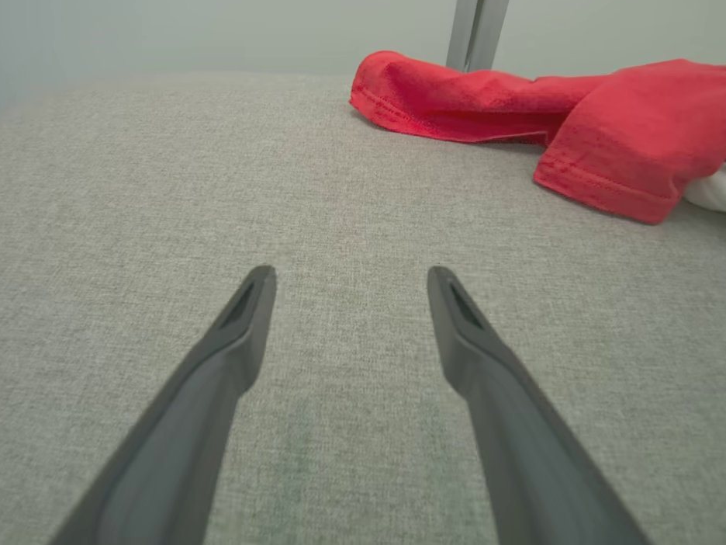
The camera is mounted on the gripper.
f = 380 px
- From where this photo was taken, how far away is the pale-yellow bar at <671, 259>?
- I can't tell, because I don't see any pale-yellow bar.
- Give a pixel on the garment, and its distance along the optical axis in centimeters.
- <619, 130>, 19.7cm
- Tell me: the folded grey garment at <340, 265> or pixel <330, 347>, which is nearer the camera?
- I don't see a folded grey garment.
